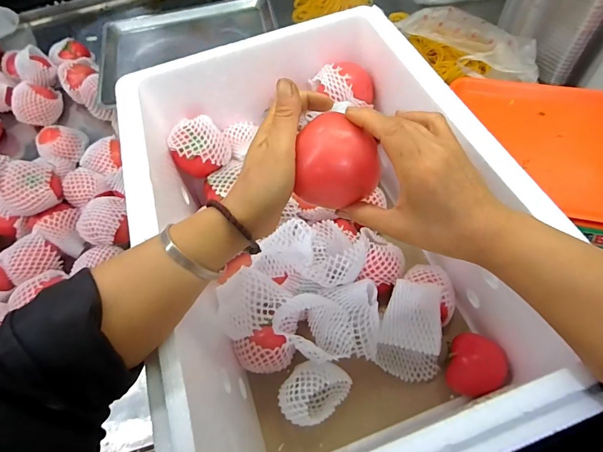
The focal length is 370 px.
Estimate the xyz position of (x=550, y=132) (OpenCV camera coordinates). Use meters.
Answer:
(0.378, -0.141, 0.545)

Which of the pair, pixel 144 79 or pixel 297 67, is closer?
pixel 144 79

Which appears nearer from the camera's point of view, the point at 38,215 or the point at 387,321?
the point at 387,321

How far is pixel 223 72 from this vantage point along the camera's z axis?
49.4 cm

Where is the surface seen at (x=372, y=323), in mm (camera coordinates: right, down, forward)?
(82, 112, 416)

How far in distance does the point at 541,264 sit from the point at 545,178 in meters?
0.354

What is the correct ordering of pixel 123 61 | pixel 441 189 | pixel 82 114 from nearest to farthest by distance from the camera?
1. pixel 441 189
2. pixel 123 61
3. pixel 82 114

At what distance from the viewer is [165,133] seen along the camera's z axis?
19.47 inches

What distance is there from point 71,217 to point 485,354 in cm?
65.8

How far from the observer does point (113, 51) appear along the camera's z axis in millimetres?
733

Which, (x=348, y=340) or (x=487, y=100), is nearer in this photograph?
(x=348, y=340)

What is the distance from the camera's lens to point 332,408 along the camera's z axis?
1.377ft

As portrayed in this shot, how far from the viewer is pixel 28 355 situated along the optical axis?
229 millimetres

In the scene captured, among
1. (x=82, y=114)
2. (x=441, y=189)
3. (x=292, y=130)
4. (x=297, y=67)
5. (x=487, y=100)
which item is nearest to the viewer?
(x=441, y=189)

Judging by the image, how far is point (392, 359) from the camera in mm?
463

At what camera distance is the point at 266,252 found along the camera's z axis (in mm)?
446

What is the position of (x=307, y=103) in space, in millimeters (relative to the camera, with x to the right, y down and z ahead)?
(5, -106, 318)

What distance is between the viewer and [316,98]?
1.038 ft

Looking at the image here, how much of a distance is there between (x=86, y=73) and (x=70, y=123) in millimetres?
116

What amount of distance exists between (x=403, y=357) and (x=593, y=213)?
323 mm

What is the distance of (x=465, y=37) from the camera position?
661 mm

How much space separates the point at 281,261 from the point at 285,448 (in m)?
0.222

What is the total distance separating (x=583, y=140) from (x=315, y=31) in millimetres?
415
